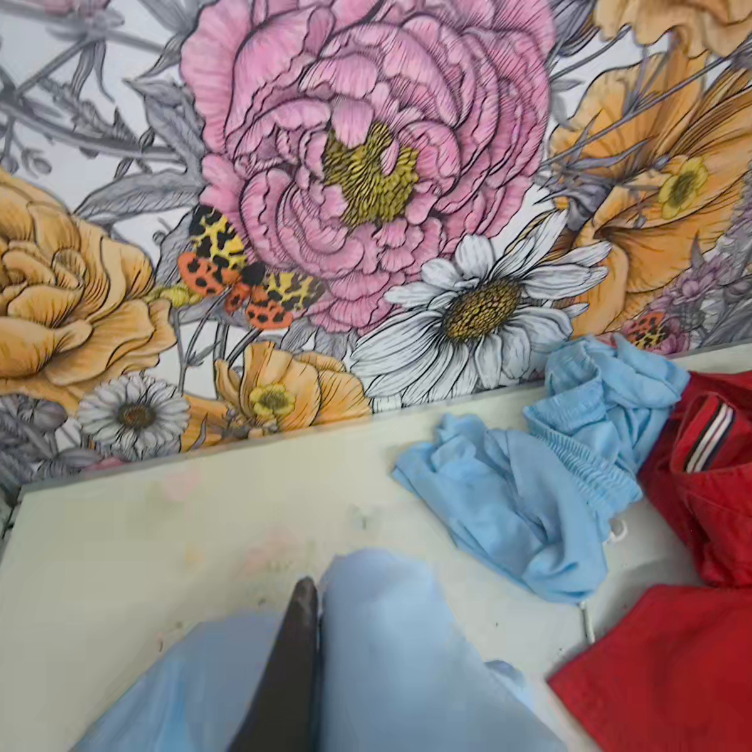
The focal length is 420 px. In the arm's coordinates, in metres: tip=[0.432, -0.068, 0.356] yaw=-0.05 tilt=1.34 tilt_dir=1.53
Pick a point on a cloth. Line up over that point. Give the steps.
Cloth: at (382, 650)
Spot straight below the gripper: below the picture
Error right in the picture: about 0.011 m
Error up in the picture: about -0.013 m (as if seen from straight overhead; perspective puts the point's pixel above the landing spot)
Picture right, in the arm's axes = (cos(yaw), sin(yaw)) = (cos(-0.05), sin(-0.05)) = (0.999, -0.050)
Picture up, in the arm's axes = (-sin(yaw), cos(yaw)) = (0.050, 0.999)
Move = error right * picture right + error up * picture up = 0.011 * (0.999, -0.050) + (-0.013) * (0.050, 0.999) = (0.010, -0.014) m
New position = tip + move = (0.432, -0.068) + (0.010, -0.014) = (0.442, -0.082) m
Distance to move = sqrt(0.010^2 + (-0.014)^2) = 0.017 m
Already lined up (within 0.02 m)? 0.017 < 0.02, so yes
